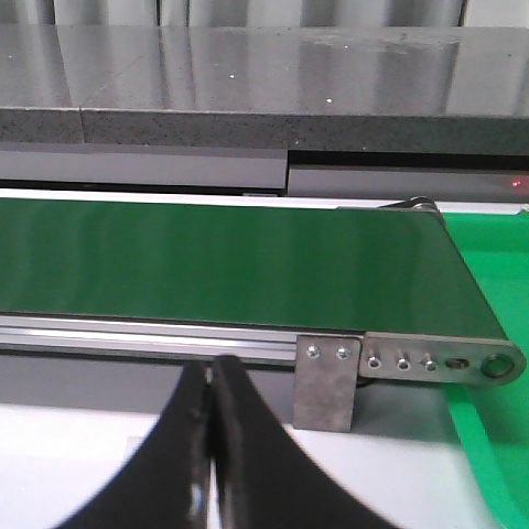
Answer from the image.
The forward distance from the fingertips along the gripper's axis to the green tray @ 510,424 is 16 cm.
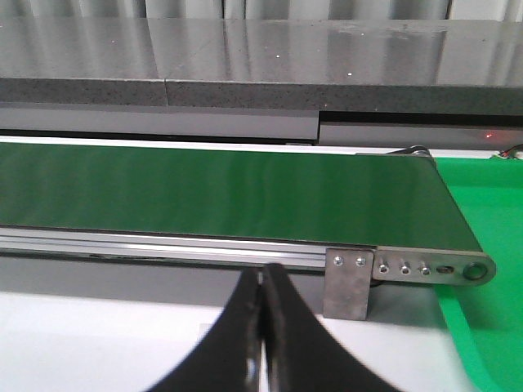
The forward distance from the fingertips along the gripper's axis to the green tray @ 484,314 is 16 cm.
